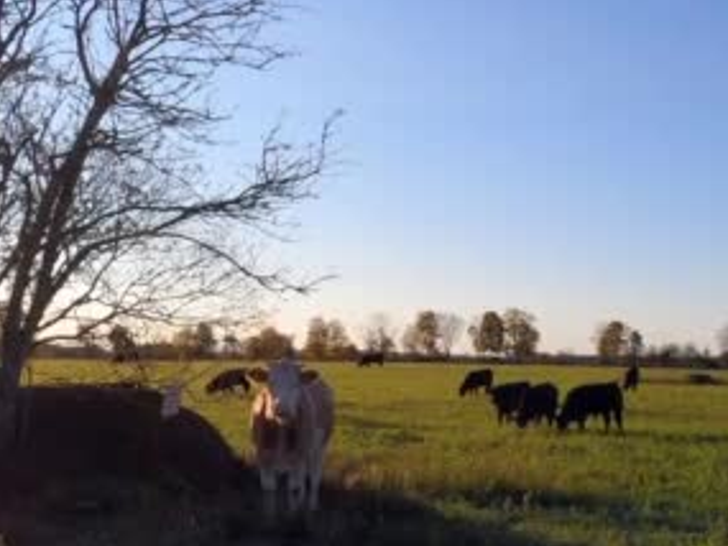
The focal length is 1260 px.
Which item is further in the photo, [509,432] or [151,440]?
[509,432]

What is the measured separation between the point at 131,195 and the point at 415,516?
5769mm

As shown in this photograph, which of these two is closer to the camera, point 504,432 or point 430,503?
point 430,503

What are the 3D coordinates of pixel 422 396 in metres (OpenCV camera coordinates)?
(2.36, 4.98, 50.26)

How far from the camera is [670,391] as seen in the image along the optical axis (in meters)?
59.0

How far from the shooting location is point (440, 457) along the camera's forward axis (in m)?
19.9

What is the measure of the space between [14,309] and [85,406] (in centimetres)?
164

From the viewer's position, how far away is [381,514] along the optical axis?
1346cm

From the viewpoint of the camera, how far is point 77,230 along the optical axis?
52.6 feet

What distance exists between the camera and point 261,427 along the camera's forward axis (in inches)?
549

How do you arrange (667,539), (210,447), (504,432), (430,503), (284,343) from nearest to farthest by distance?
(667,539)
(430,503)
(210,447)
(284,343)
(504,432)

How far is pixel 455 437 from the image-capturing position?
27197 millimetres

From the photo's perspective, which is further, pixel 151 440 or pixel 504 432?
pixel 504 432

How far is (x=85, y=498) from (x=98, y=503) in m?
0.28

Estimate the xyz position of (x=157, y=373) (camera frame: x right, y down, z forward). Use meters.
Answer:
(-2.89, 1.43, 17.97)

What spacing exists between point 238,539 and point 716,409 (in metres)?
32.5

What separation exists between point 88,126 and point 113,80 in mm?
679

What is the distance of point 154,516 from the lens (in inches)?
524

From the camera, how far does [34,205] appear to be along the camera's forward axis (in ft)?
52.2

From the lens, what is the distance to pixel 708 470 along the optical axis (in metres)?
19.0

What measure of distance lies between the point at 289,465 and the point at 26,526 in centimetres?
273

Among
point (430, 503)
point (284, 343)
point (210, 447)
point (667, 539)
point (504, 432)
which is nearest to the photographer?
point (667, 539)

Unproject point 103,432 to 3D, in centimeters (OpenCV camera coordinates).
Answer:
(-337, 208, 1663)
